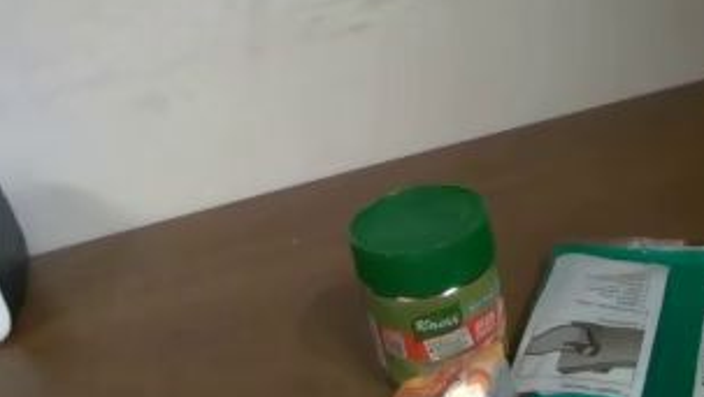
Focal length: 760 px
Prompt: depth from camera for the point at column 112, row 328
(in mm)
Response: 497mm

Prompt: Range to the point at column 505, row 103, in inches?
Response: 24.5in

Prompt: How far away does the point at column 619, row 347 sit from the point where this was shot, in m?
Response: 0.341m

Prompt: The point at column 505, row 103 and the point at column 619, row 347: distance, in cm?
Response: 31.7cm

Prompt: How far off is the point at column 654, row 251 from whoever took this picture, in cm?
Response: 41.1cm

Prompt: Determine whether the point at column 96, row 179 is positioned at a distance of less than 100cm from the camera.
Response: Yes

